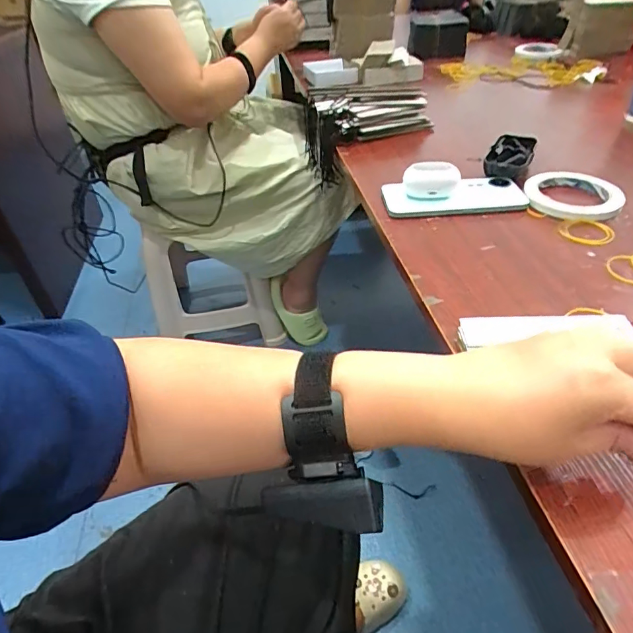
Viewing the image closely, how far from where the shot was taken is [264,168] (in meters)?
0.96

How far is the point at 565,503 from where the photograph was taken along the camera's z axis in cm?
25.9

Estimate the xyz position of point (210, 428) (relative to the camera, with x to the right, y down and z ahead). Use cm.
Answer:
(-6.2, 6.6, 26.6)

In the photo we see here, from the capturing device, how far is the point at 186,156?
3.301 ft

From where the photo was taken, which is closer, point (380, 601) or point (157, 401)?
point (157, 401)

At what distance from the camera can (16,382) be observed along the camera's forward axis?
0.20m

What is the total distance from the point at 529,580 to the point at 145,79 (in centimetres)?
133.9

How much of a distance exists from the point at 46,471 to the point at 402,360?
19.5 cm

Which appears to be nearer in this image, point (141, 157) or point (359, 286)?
point (141, 157)

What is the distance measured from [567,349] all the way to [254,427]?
7.10 inches

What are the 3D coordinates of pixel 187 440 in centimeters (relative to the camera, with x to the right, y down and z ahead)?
(-7.5, 7.3, 26.6)

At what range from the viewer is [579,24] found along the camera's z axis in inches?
41.68

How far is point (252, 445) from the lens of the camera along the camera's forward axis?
0.889 feet

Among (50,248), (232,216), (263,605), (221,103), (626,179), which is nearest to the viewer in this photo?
(263,605)

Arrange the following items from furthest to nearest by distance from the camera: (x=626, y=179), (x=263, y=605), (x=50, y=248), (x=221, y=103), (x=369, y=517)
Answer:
(x=50, y=248) > (x=221, y=103) > (x=626, y=179) > (x=263, y=605) > (x=369, y=517)

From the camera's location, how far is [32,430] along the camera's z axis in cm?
20.5

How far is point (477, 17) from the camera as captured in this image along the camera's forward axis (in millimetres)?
1359

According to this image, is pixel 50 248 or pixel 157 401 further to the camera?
pixel 50 248

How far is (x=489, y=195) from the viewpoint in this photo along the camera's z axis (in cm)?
55.3

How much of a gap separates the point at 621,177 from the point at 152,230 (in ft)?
3.33

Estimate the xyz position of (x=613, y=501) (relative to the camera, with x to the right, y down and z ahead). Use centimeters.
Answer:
(17.1, 10.6, 26.1)

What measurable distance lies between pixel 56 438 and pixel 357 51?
104.7 cm

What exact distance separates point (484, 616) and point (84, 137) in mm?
1328
